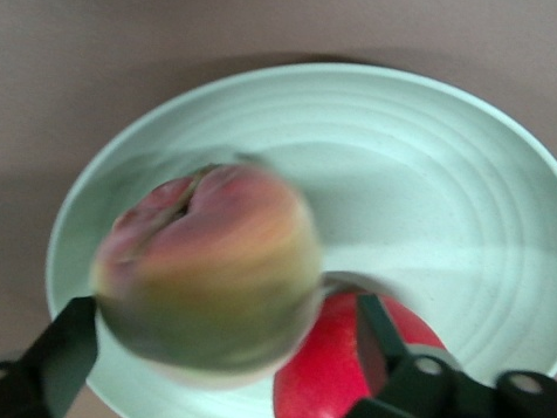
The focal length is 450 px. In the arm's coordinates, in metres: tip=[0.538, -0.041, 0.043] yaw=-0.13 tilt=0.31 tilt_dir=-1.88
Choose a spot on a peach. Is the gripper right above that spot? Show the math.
Peach: pixel (210, 266)
Spot straight below the gripper: (226, 309)
Error right in the picture ~ -0.002 m
Error up in the picture ~ 0.035 m
Picture right, in the arm's axes = (cos(yaw), sin(yaw)) = (cos(-0.13), sin(-0.13)) = (0.992, -0.130)
Picture up, in the arm's axes = (-sin(yaw), cos(yaw)) = (0.130, 0.992)
Move = error right * picture right + error up * picture up = -0.002 * (0.992, -0.130) + 0.035 * (0.130, 0.992) = (0.003, 0.035) m
Target = tip + move = (0.538, -0.041) + (0.003, 0.035) = (0.541, -0.006) m
Length of the move = sqrt(0.003**2 + 0.035**2) = 0.035 m
Lined up (within 0.02 m)? 0.035 >= 0.02, so no
